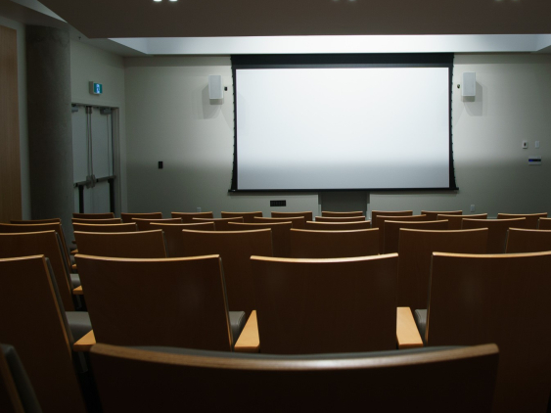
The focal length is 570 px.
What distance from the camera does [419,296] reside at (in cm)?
288

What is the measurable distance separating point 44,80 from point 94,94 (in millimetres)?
1659

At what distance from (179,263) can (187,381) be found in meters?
1.08

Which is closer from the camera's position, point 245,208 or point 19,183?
point 19,183

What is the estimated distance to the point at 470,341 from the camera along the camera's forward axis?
1728 mm

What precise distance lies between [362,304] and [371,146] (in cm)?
896

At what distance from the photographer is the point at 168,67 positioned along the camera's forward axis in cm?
1087

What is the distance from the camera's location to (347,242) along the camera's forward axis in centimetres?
284

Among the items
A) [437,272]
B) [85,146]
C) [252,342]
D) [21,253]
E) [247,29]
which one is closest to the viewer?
[437,272]

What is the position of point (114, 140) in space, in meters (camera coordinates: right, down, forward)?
(-2.95, -1.22, 10.91)

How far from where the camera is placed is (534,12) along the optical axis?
638cm

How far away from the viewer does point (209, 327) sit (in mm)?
1890

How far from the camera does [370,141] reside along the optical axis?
10.4m

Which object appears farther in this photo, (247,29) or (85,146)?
(85,146)

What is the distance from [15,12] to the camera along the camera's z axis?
765 cm

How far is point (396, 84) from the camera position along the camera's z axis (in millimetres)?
10282

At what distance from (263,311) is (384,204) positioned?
29.6ft

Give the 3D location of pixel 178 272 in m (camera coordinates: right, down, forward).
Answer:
(-0.30, 0.21, 1.83)

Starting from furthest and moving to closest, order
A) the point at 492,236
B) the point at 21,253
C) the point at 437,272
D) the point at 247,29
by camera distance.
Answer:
1. the point at 247,29
2. the point at 492,236
3. the point at 21,253
4. the point at 437,272

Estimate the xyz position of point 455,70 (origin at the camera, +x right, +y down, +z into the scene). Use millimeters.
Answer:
(3353, -2528, 10257)

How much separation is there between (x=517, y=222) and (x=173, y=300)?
10.3 feet

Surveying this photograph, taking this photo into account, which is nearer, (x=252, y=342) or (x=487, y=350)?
(x=487, y=350)

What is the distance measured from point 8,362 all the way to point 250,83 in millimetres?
10045
